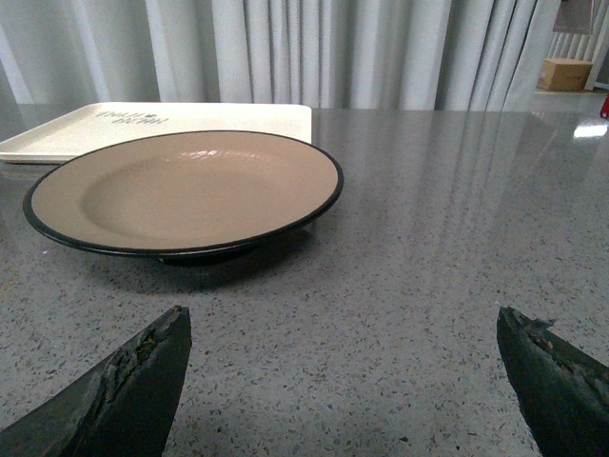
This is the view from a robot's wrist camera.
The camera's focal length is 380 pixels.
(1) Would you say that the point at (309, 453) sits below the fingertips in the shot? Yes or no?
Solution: yes
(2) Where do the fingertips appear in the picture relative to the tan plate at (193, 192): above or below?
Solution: below
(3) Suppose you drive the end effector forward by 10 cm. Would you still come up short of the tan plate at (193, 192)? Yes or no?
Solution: yes
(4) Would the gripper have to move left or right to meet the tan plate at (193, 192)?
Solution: left
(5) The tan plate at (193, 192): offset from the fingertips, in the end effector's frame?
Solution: 10.4 cm to the left, 6.3 cm down, 22.1 cm forward
